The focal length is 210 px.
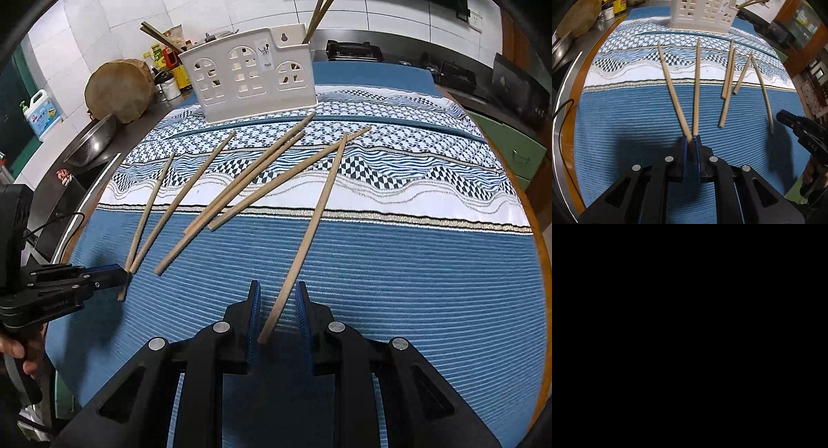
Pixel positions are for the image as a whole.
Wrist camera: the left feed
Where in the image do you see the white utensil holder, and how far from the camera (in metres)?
[256, 89], 0.262 metres

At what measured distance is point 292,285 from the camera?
0.15m

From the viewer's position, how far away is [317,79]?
369 mm

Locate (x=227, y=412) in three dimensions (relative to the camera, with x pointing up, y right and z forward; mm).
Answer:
(-127, -34, 108)

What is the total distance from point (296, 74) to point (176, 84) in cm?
64.0

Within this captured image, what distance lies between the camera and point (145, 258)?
0.20m

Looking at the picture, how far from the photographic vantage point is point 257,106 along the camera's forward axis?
0.938 ft

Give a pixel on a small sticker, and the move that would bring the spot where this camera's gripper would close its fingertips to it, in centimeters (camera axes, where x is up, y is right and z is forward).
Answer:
(265, 54), offset (28.4, -1.5, 8.5)

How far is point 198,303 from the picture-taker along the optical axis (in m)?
0.16

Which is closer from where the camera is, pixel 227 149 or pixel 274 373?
pixel 274 373

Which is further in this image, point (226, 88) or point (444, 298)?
point (226, 88)

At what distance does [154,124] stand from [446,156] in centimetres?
67.9

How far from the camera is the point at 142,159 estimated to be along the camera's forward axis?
32.8 centimetres

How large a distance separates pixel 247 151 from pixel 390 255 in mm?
206

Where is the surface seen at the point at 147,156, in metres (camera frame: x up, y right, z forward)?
(0.147, -0.239, 0.328)

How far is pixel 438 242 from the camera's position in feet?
0.47

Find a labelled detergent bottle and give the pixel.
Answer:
[41,114]

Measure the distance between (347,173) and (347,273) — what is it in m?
0.11

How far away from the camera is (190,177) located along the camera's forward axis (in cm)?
25.6
